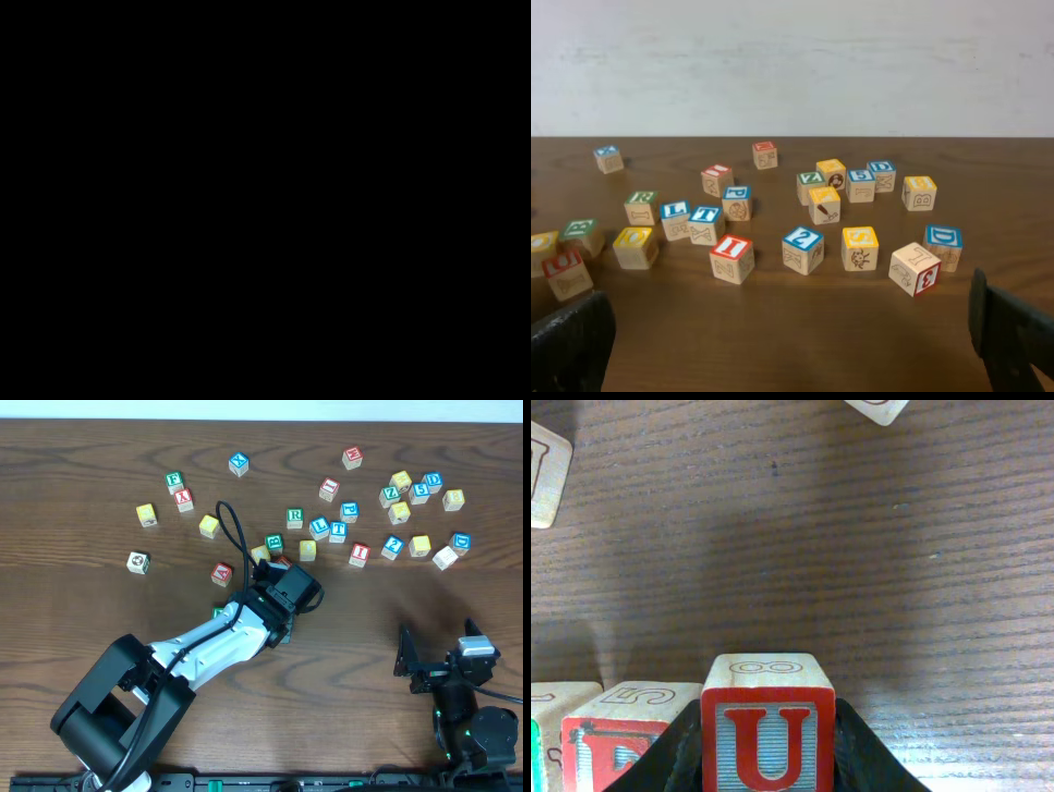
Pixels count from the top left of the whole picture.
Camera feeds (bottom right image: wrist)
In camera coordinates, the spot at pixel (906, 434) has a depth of 10 cm.
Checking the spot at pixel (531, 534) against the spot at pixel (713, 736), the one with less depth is the spot at pixel (713, 736).
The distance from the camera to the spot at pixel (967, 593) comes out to 11 cm.
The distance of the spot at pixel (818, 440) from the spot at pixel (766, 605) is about 5 cm.
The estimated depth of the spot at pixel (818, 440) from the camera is 11 cm.
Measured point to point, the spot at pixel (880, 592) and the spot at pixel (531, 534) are 11 cm apart.
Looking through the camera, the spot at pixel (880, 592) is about 11 cm away.
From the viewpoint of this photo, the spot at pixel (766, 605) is 11 cm away.
